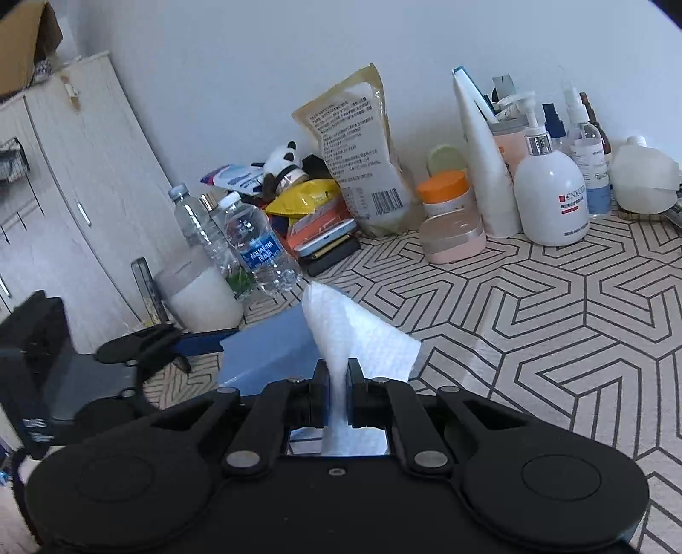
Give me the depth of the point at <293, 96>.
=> The estimated depth of the point at <293, 96> from the camera is 52.8 centimetres.
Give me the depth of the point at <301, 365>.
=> The estimated depth of the point at <301, 365> from the camera is 17.0 centimetres.
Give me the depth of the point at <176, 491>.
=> The estimated depth of the point at <176, 491> from the camera is 4.4 centimetres.
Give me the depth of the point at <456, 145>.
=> The estimated depth of the point at <456, 145> from the camera is 41.0 centimetres.
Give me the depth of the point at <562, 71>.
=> The estimated depth of the point at <562, 71> from the camera is 24.5 centimetres.
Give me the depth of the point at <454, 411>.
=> The estimated depth of the point at <454, 411> from the camera is 7.4 centimetres.
